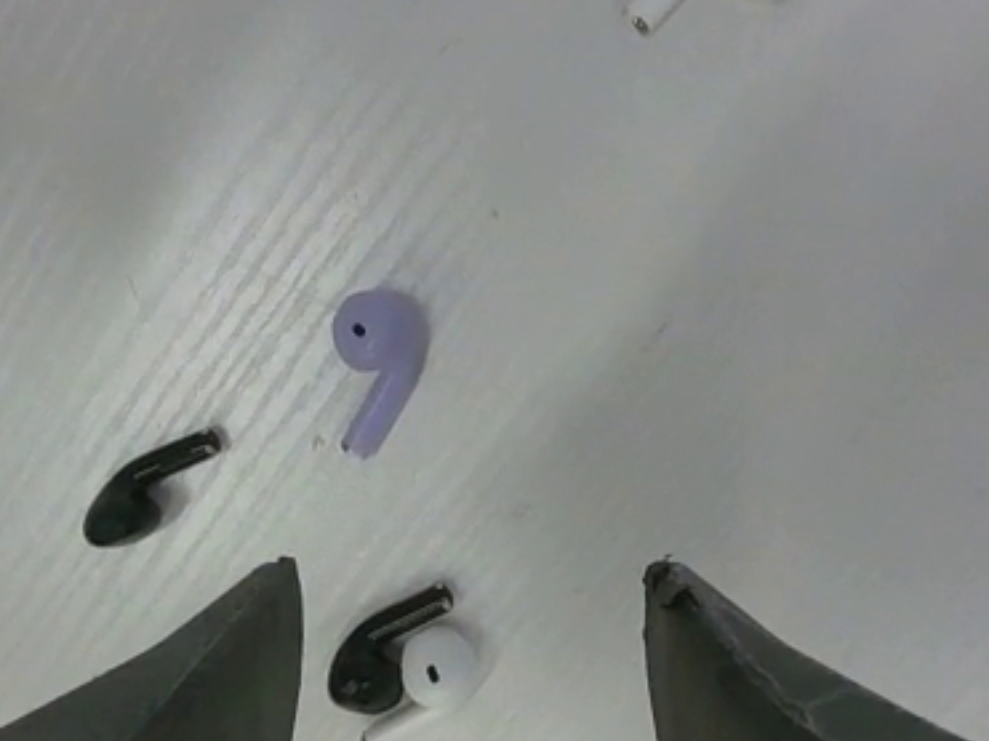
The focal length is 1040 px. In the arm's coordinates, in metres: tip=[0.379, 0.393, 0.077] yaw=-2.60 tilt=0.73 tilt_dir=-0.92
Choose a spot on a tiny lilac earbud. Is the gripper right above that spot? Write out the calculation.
Tiny lilac earbud: at (374, 329)
Where the gripper would land: (504, 499)
Offset right in the image ≈ -0.025 m
Offset up in the image ≈ 0.035 m
Image right, in the arm's axes = (cos(yaw), sin(yaw)) = (cos(-2.60), sin(-2.60)) = (-0.857, -0.516)
Image up, in the arm's axes = (-sin(yaw), cos(yaw)) = (0.516, -0.857)
Move = offset right × image right + offset up × image up = -0.025 × (-0.857, -0.516) + 0.035 × (0.516, -0.857) = (0.039, -0.017) m
Target = tip + move = (0.379, 0.393) + (0.039, -0.017) = (0.418, 0.376) m
Distance to move = √(0.039² + (-0.017)²) = 0.043 m
Lined up (within 0.02 m)? 0.043 ≥ 0.02, so no
